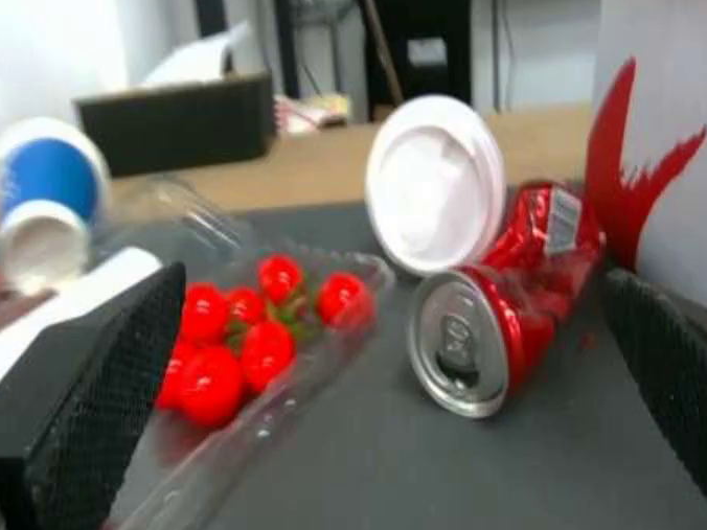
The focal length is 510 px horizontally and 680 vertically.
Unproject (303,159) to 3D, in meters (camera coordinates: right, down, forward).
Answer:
(-0.059, -0.096, 0.613)

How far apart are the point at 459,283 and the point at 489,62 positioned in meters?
2.530

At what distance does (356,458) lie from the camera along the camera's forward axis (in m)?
0.232

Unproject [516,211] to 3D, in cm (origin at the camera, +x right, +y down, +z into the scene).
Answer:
(9.8, -2.4, 30.4)

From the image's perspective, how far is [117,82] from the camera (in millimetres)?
710

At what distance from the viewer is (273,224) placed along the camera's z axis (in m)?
0.456

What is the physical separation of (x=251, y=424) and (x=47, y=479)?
0.581 feet

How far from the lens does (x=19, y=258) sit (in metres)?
0.379

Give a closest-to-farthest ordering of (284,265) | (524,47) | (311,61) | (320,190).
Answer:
(284,265) < (320,190) < (311,61) < (524,47)

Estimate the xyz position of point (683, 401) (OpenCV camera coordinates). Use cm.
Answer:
(6.0, 1.9, 9.3)

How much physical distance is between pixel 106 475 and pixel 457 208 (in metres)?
0.259

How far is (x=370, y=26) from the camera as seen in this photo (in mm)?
2485

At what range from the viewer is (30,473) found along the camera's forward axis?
72mm

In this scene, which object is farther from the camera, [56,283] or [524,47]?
[524,47]

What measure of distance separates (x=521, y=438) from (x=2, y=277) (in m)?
0.378

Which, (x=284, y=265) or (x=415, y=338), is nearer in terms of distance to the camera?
(x=415, y=338)

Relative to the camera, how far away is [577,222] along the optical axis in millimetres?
290

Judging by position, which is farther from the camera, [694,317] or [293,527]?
[293,527]

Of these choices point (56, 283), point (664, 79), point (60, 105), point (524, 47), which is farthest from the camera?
point (524, 47)

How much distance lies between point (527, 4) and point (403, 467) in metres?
2.554

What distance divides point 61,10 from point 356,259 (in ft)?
1.792

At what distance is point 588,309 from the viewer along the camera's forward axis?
0.975 feet

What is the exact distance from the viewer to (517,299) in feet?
0.741
